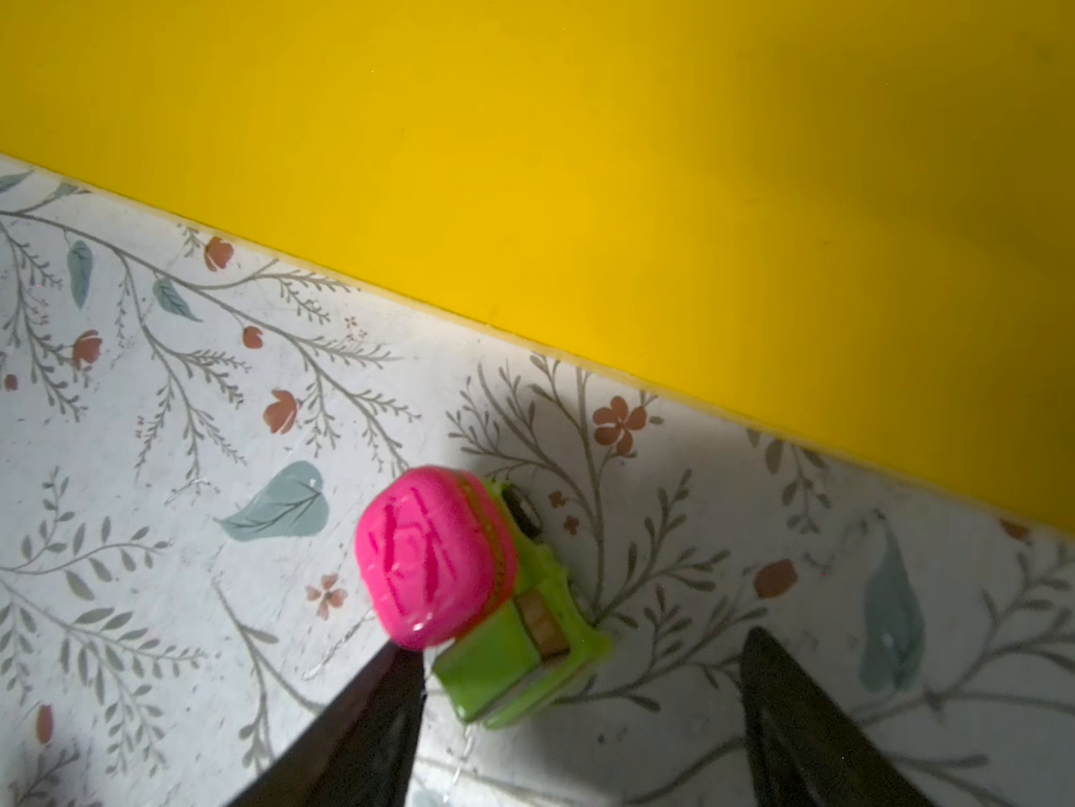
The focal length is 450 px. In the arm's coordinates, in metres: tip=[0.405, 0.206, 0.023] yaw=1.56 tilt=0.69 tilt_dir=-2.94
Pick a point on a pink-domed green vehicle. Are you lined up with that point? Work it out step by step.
Pink-domed green vehicle: at (463, 572)
Going straight down, the gripper lands at: (578, 651)
Error right in the image: about -0.017 m
Error up in the image: about 0.017 m
Image right, in the arm's axes = (cos(yaw), sin(yaw)) = (cos(1.56), sin(1.56)) = (0.011, 1.000)
Image up, in the arm's axes = (-sin(yaw), cos(yaw)) = (-1.000, 0.011)
Move = error right * image right + error up * image up = -0.017 * (0.011, 1.000) + 0.017 * (-1.000, 0.011) = (-0.017, -0.017) m
Goal = tip + move = (0.405, 0.206) + (-0.017, -0.017) = (0.388, 0.189) m
Length of the move = sqrt((-0.017)^2 + (-0.017)^2) = 0.024 m
Lined up (within 0.02 m)? 0.024 >= 0.02, so no
